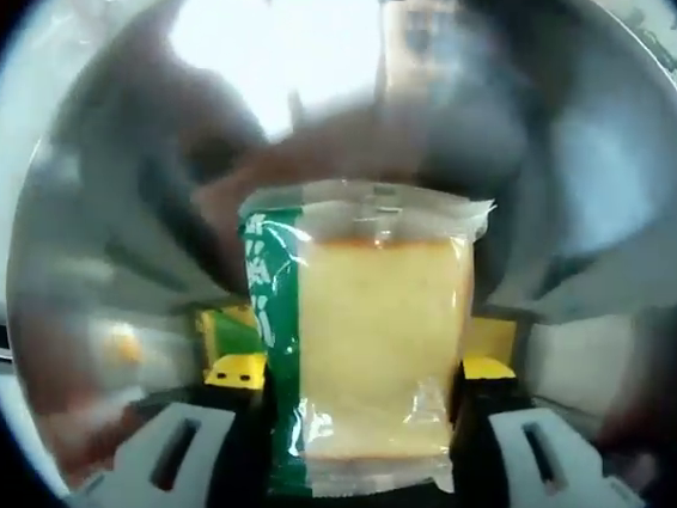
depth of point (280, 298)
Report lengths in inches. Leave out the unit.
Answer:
3.7
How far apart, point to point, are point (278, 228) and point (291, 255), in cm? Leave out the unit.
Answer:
1.1
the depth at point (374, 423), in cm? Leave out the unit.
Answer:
8.3
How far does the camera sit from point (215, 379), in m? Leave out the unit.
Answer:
0.082
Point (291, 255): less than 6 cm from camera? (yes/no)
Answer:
No.
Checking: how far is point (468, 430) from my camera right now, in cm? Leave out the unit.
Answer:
6.0
